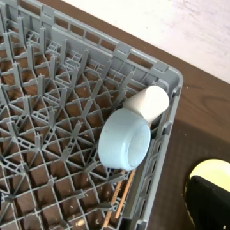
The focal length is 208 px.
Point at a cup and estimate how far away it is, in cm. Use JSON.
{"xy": [148, 101], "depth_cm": 41.3}
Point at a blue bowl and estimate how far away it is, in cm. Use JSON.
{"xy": [124, 139], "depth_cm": 34.7}
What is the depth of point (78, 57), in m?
0.53
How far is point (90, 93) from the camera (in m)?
0.50
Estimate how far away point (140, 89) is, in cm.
53.8
